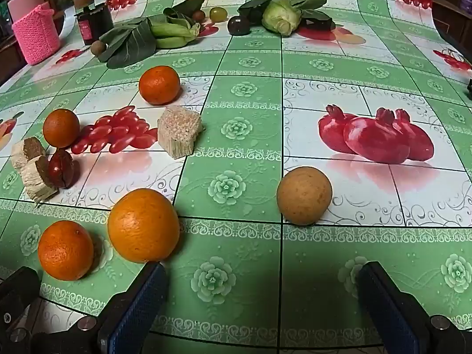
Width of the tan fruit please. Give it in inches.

1.0 in, roughly.

